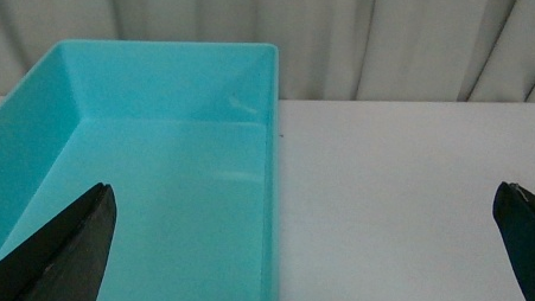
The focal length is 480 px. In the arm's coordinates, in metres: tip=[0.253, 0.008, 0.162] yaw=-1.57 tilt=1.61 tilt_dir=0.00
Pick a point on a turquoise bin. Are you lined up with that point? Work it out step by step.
Turquoise bin: pixel (55, 187)
Going straight down, the gripper lands: below the picture
Offset right in the picture ≈ -0.201 m
Offset up in the picture ≈ 0.285 m
Picture right, in the arm's axes = (cos(yaw), sin(yaw)) = (cos(-1.57), sin(-1.57)) = (0.001, -1.000)
Picture up, in the arm's axes = (-sin(yaw), cos(yaw)) = (1.000, 0.001)
Move = offset right · picture right + offset up · picture up = -0.201 · (0.001, -1.000) + 0.285 · (1.000, 0.001) = (0.285, 0.201) m
Target = tip + move = (0.253, 0.008) + (0.285, 0.201) = (0.538, 0.209) m
Length of the move = √(0.285² + 0.201²) = 0.349 m
Lined up (within 0.02 m)? 0.349 ≥ 0.02, so no
